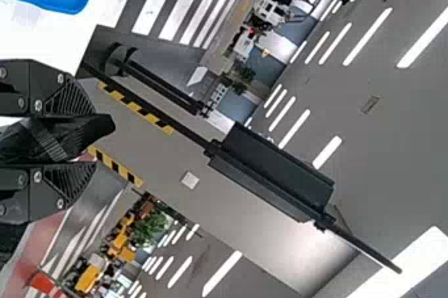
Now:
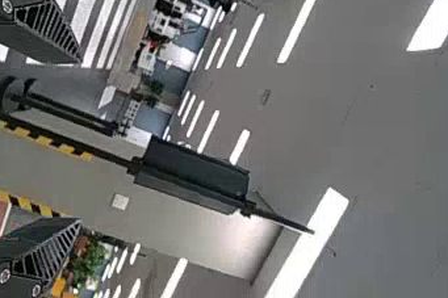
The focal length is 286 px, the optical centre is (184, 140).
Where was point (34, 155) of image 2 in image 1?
[123, 118]
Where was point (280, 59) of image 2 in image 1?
[401, 63]
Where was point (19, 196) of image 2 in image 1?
[104, 152]
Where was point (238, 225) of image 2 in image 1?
[307, 235]
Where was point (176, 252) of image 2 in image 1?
[232, 242]
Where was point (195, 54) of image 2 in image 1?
[296, 45]
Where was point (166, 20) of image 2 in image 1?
[272, 5]
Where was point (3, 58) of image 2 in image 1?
[113, 24]
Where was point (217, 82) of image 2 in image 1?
[315, 79]
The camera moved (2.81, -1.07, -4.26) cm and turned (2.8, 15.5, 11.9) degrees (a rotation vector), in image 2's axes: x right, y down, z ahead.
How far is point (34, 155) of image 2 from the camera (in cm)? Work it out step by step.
Match in image 1: (123, 118)
Lens distortion: small
With the camera's turn undone = (123, 118) rotated by (-2.8, -15.5, -11.9) degrees = (33, 153)
Parallax in y = 153 − 155 = -2 px, too small to triangulate
Depth ≈ 231.2 cm
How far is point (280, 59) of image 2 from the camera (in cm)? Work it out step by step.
Match in image 1: (401, 63)
Lens distortion: small
With the camera's turn undone = (401, 63) rotated by (-2.8, -15.5, -11.9) degrees = (281, 58)
Parallax in x = 281 − 280 = 1 px, too small to triangulate
Depth ≈ 418.6 cm
